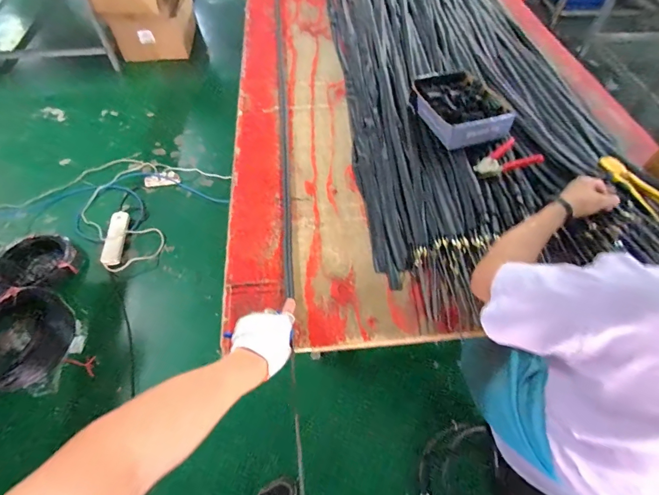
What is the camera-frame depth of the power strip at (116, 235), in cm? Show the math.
Edges: (121, 211), (108, 266)
Actual size across the line of sight ≈ 27.1 cm
Apparent size = √((121 − 108)² + (266 − 211)²) = 57 px
Focal length ≈ 350 px
Depth = focal length × actual size / apparent size = 350 × 27.1 / 57 = 166.4 cm
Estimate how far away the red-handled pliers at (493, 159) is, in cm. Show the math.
Edges: (477, 175), (542, 155)
Actual size across the line of sight ≈ 17.1 cm
Apparent size = √((542 − 477)² + (175 − 155)²) = 68 px
Depth = focal length × actual size / apparent size = 350 × 17.1 / 68 = 88.0 cm
